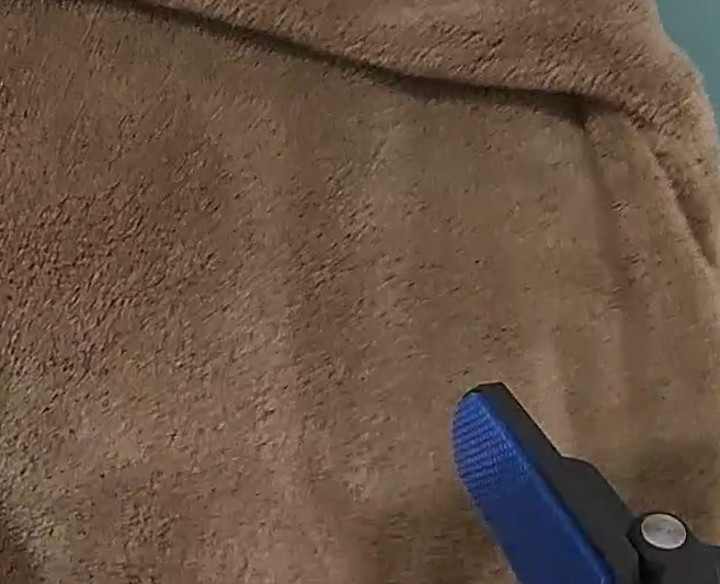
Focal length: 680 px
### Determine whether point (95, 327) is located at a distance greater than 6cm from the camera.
Yes

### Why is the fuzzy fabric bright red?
The fuzzy fabric isn't bright red; it's brown.

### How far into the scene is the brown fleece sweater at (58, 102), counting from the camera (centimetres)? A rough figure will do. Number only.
12

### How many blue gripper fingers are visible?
There is one blue gripper finger visible.

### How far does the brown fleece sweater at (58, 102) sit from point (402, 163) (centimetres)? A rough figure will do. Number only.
7

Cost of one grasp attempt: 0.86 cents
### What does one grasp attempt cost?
One grasp attempt costs 0.86 cents.

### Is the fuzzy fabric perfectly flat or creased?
Creased, with folds

